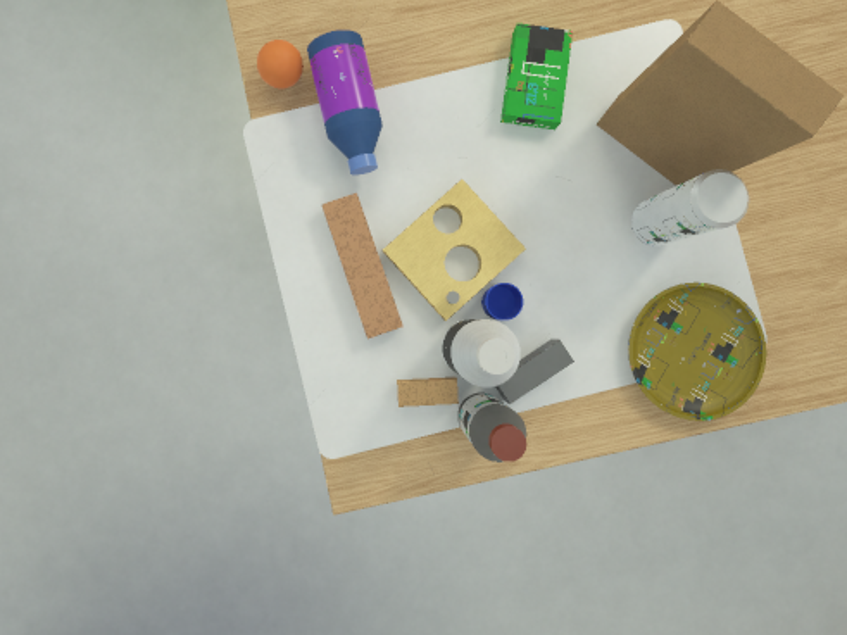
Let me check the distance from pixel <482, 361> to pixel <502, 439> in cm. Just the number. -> 7
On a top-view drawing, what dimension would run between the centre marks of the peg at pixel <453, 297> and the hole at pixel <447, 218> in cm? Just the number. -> 9
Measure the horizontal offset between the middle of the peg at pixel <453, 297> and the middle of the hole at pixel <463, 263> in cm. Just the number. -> 4
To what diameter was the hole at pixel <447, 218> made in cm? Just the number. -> 3
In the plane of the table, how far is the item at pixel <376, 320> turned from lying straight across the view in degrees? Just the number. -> 71
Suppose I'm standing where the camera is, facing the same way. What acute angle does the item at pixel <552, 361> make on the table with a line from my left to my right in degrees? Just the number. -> 33
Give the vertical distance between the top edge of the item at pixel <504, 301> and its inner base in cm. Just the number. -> 3
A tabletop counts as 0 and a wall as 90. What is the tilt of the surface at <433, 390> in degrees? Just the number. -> 0
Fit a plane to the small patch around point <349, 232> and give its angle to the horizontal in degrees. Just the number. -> 0
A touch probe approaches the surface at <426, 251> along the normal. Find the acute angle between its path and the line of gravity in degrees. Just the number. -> 0
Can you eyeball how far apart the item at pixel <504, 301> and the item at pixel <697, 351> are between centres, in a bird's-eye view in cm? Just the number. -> 22
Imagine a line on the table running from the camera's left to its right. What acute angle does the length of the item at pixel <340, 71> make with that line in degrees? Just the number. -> 77
